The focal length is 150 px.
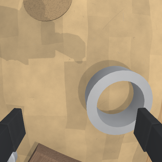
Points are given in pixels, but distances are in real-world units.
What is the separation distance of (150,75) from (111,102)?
91mm

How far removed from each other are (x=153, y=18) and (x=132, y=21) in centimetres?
4.4

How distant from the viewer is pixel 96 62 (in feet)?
0.794

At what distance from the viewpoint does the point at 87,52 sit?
0.780ft

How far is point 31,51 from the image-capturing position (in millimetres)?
234

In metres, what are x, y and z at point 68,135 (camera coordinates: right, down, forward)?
(-0.025, 0.109, 0.274)

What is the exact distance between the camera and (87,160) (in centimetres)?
29.2

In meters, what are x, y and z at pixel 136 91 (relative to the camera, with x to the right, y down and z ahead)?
(0.096, 0.018, 0.237)

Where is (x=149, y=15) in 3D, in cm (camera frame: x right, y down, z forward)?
(12.5, -11.7, 22.4)

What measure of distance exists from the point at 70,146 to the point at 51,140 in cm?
4.3

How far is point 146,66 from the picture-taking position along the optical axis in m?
0.246

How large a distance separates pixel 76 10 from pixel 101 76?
0.116 meters

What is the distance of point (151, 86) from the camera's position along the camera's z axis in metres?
0.255

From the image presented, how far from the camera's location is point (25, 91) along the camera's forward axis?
250 mm

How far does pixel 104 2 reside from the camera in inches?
8.59

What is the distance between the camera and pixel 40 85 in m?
0.249
